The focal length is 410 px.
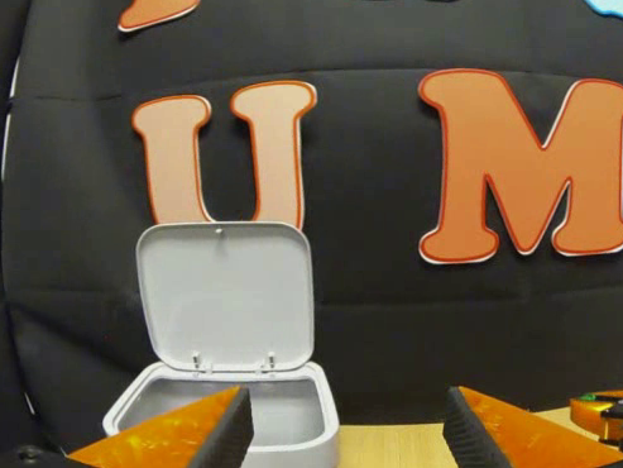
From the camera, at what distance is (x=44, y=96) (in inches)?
25.81

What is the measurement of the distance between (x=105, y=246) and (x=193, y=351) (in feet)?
1.107

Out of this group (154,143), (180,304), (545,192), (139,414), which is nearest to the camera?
(139,414)

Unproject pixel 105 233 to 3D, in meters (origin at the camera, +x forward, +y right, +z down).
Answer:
(0.690, -0.387, 0.004)

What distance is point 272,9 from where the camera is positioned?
24.21 inches

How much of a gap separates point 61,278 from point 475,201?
0.768 meters

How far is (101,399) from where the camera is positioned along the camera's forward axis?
2.345ft

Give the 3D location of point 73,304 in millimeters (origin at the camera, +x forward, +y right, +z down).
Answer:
(691, -469, 163)

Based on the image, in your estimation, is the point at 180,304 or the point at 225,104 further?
the point at 225,104

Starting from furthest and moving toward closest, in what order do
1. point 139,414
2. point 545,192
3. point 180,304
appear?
point 545,192 → point 180,304 → point 139,414

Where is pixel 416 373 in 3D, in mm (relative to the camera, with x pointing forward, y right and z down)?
(660, 180, 283)

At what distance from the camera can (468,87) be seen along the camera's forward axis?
1.831 feet

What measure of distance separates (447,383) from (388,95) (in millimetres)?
575

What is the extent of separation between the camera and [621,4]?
502 mm

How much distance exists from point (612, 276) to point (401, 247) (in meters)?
0.412

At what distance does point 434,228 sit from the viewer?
0.610 m

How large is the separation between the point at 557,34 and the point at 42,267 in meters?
1.089

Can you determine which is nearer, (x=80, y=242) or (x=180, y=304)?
(x=180, y=304)

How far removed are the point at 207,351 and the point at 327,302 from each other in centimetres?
22.6

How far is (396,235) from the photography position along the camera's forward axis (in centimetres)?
61.8

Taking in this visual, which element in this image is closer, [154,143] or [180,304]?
[180,304]

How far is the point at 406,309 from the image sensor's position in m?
0.637

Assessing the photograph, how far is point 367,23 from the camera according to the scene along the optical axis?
1.916 feet
